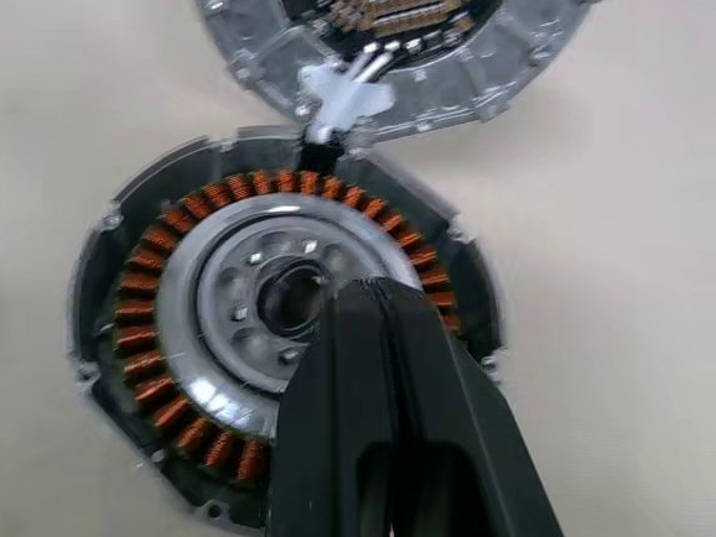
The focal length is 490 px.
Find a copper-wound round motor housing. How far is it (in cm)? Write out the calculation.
Position in the image: (208, 261)
Edges: (108, 417), (424, 187)
Size in pixels = sqrt((424 - 108)^2 + (417 - 187)^2) = 391 px
True size ≈ 8.8 cm
Distance from the camera = focal length * true size / size in pixels = 490 * 8.8 / 391 = 11.0 cm
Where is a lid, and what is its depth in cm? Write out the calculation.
Position in the image: (477, 16)
Edges: (216, 42), (566, 42)
Size in pixels = 566 - 216 = 350 px
True size ≈ 8.3 cm
Distance from the camera = focal length * true size / size in pixels = 490 * 8.3 / 350 = 11.6 cm
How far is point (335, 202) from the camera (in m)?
0.124
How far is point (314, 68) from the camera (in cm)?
11.8
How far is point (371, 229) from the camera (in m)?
0.121
